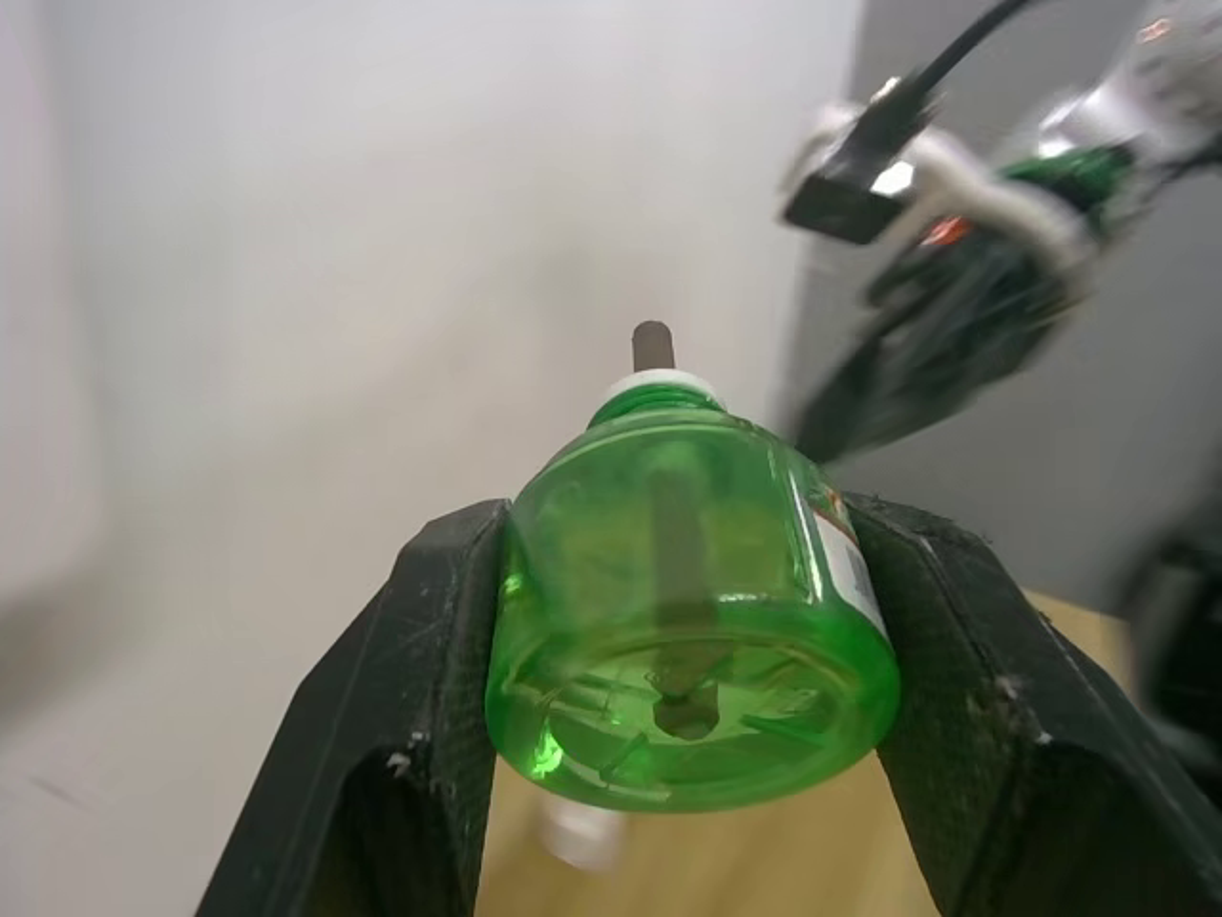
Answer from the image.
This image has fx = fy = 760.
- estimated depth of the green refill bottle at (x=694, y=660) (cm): 7.4
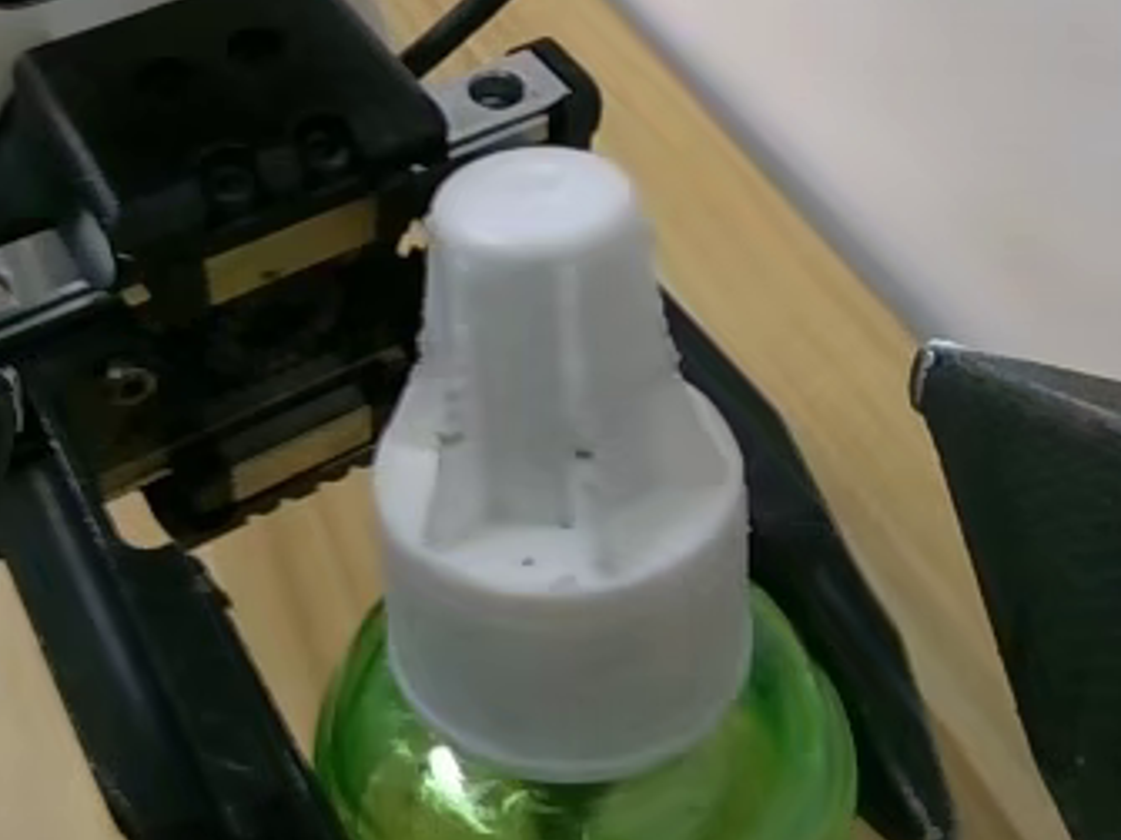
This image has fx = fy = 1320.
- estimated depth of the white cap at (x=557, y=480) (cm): 9.2
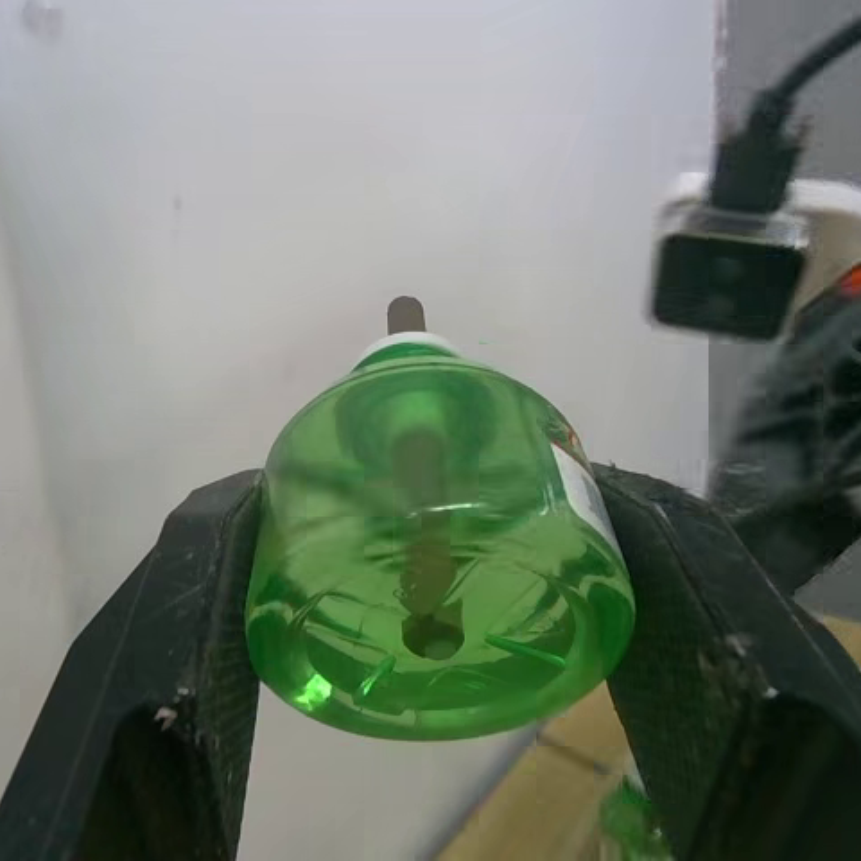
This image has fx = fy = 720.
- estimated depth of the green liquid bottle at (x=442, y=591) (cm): 7.5
